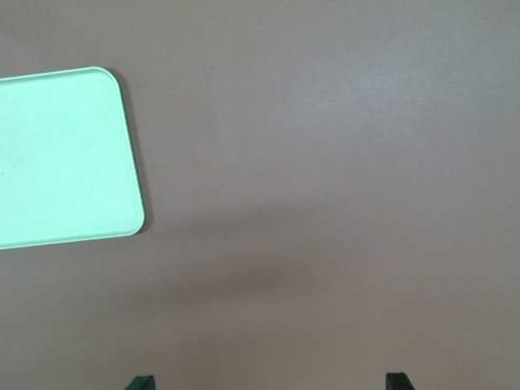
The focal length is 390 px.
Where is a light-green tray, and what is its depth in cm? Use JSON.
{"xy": [56, 180], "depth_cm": 63.6}
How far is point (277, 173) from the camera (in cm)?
62.5
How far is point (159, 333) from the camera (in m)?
0.698
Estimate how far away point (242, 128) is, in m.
0.611
